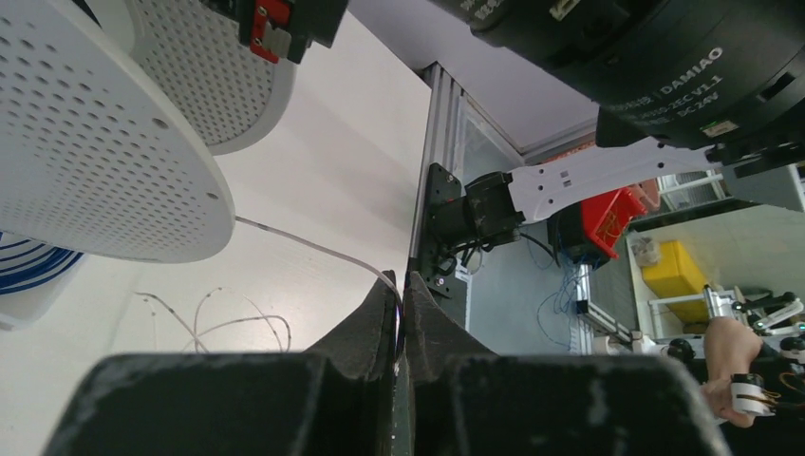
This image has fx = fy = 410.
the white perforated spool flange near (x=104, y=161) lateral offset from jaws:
left 8 centimetres
